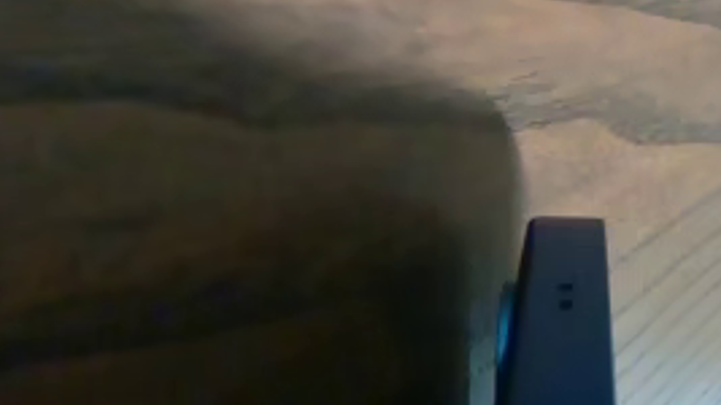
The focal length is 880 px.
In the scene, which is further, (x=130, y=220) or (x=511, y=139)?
(x=511, y=139)

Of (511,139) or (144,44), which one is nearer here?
(144,44)

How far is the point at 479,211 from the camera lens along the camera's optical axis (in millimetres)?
87

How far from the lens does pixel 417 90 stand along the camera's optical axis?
76 millimetres

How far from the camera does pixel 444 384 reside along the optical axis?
88mm

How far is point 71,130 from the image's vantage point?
5.4 cm

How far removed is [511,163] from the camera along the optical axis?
0.090m

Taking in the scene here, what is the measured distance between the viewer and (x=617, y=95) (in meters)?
0.106

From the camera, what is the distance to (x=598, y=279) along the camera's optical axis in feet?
0.276

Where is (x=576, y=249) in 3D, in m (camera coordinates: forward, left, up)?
(0.088, -0.022, -0.005)

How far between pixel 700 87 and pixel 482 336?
0.062 meters

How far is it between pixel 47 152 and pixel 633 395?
0.103m

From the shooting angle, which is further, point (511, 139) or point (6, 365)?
point (511, 139)

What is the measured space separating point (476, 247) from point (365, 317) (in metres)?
0.017

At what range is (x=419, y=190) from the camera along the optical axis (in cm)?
7.9

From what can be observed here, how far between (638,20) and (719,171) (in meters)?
0.048

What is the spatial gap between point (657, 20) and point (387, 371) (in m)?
0.062

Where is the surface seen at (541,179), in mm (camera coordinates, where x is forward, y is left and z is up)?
(95, -20, 3)

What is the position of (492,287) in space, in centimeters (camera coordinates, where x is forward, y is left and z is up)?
(9.2, -1.4, -0.9)

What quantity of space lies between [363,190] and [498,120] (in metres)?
0.020

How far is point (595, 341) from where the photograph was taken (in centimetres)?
7.6
